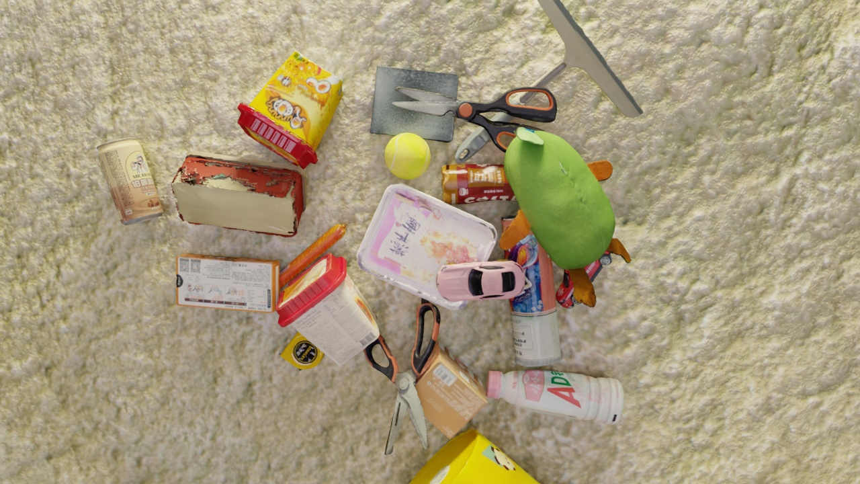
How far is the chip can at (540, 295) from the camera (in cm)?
89.4
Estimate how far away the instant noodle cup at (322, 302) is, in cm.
88.3
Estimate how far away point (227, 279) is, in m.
0.889
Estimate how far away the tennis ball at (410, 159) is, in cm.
87.2
